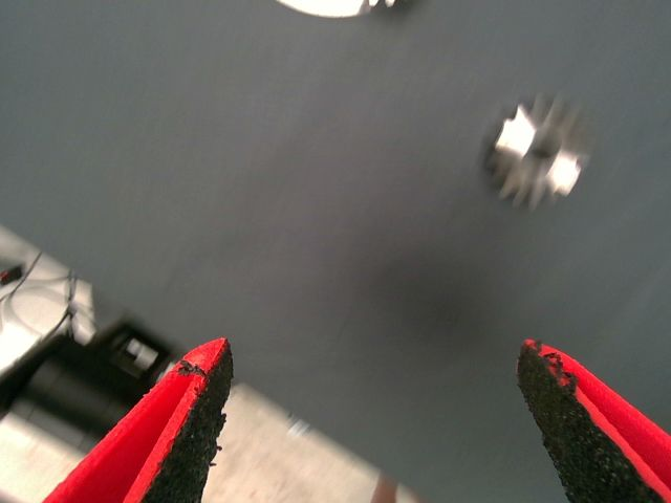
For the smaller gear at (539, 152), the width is 0.055 metres.
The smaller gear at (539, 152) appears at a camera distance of 0.234 metres.
